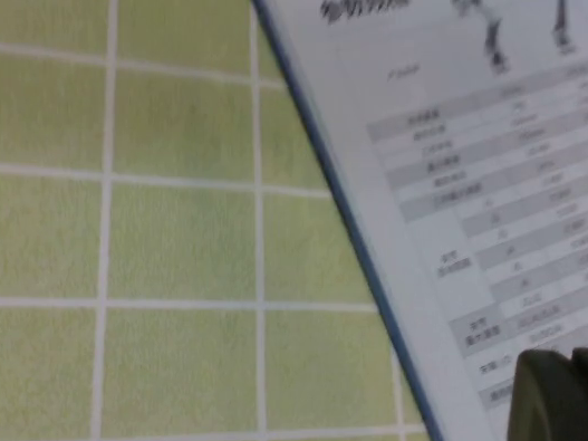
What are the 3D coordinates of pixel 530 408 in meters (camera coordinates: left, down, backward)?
(-0.036, 0.029, -0.104)

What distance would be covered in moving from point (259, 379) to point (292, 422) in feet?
0.06

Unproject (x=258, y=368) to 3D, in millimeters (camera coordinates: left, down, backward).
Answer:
(13, 52, -237)

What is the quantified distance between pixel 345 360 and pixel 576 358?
147mm

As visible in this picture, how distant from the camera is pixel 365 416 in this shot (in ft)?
0.80

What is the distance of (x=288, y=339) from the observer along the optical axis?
243mm

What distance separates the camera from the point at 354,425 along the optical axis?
0.796 feet

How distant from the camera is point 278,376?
9.38 inches

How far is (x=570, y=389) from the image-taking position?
0.09 m

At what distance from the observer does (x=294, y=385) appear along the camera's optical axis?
0.24m

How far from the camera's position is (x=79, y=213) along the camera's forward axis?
0.760 feet

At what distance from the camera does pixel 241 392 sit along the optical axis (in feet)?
0.77

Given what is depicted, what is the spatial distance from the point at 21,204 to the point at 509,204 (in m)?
0.19

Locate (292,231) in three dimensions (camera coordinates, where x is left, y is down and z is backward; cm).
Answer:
(0.0, 0.4, -25.3)

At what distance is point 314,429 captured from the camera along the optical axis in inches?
9.36
